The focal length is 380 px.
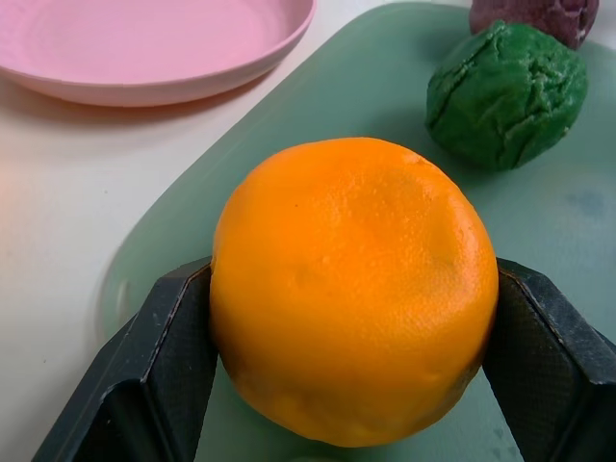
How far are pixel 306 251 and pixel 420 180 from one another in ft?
0.102

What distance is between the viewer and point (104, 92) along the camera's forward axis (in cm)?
16.5

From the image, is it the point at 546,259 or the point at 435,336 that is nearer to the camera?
the point at 435,336

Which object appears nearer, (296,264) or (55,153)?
(296,264)

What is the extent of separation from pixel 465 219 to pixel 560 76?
9.7 cm

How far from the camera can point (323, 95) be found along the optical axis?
201 mm

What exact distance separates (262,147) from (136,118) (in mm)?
66

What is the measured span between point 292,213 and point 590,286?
0.413ft

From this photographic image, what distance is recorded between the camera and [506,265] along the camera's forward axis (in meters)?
0.086

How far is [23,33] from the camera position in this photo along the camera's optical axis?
21.2 cm

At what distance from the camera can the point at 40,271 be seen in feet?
0.435

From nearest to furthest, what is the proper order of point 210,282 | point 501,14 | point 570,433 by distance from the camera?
point 570,433
point 210,282
point 501,14

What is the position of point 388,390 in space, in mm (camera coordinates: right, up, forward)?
(14, -28, 66)

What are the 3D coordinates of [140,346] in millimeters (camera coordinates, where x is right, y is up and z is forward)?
(-28, -19, 62)

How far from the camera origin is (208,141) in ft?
0.582

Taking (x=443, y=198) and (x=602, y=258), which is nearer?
(x=443, y=198)

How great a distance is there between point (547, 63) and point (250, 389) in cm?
14.8

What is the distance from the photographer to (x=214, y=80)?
0.179m

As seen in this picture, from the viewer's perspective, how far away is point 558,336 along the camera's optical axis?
64 millimetres

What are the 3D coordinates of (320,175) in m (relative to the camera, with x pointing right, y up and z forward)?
(0.003, 0.012, 0.082)

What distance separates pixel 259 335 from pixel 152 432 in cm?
2.3

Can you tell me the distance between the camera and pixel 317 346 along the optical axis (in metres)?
0.066

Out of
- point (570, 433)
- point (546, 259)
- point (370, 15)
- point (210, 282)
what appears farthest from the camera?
point (370, 15)
